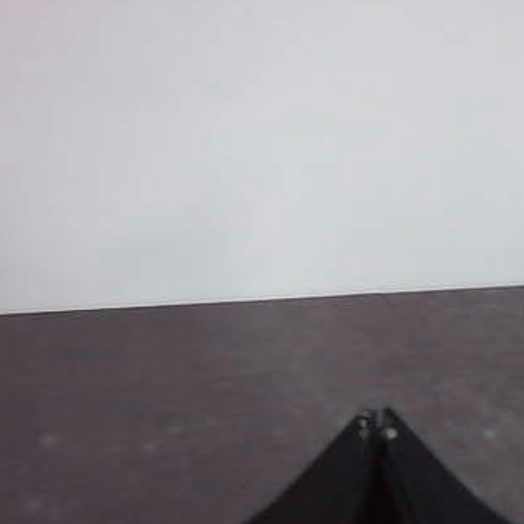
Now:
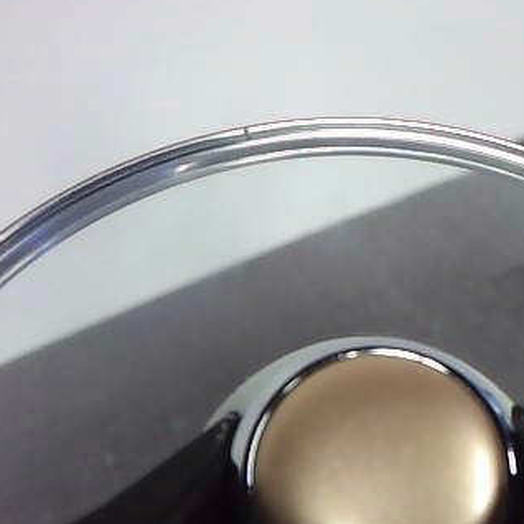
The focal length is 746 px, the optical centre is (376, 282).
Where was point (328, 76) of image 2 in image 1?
[309, 164]
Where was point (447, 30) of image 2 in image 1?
[422, 166]
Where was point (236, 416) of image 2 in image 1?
on the gripper
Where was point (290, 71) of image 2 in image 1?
[278, 146]
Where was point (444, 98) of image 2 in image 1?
[400, 223]
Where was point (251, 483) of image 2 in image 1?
on the gripper
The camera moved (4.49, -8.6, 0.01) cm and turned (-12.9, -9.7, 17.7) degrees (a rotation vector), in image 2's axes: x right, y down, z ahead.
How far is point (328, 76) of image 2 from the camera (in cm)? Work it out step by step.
Match in image 1: (309, 164)
Lens distortion: small
Without the rotation = (309, 164) rotated by (12.9, 9.7, -17.7) degrees = (372, -6)
Shift in y = -6 − 76 = -82 px
Pixels from centre = -6 − 282 = -288 px
Depth = (focal length × move down − pixels from centre × move ahead) ÷ shift = (746 × (-8.6) − (-288) × 0.01) ÷ (-82) = (-6415.6 − (-2.88)) ÷ (-82) = -6412.72 ÷ (-82) = 78.2 cm
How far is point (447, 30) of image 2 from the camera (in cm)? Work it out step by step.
Match in image 1: (422, 166)
Lens distortion: small
Without the rotation = (422, 166) rotated by (12.9, 9.7, -17.7) degrees = (488, -48)
Shift in y = -48 − 30 = -78 px
Pixels from centre = -48 − 282 = -330 px
Depth = (focal length × move down − pixels from centre × move ahead) ÷ shift = (746 × (-8.6) − (-330) × 0.01) ÷ (-78) = (-6415.6 − (-3.3)) ÷ (-78) = -6412.3 ÷ (-78) = 82.2 cm
